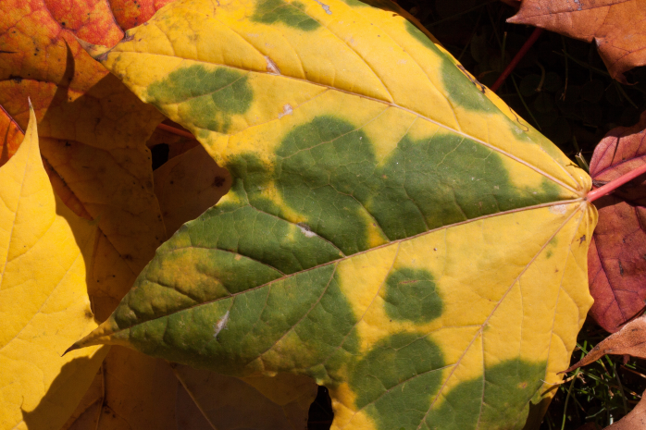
the red leaf stem at column 516, row 58 depth from viewpoint: 15.4 centimeters
the surface at column 453, row 95 range from camera: 11.7 centimeters
the surface at column 117, row 239 distance from lens: 13.4 centimeters
range the red leaf stem at column 516, row 58 to the surface at column 453, row 95: 4.9 centimeters
depth of the surface at column 477, row 263: 11.5 centimeters
the surface at column 477, row 263 ↔ the surface at column 381, row 151 distance: 2.6 centimeters
